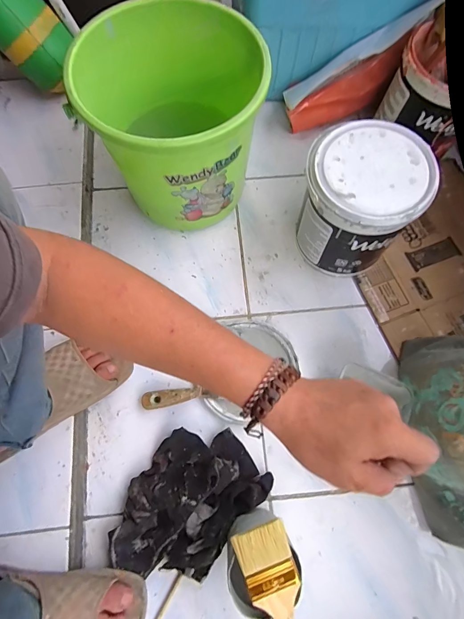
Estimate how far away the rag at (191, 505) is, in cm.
48.6
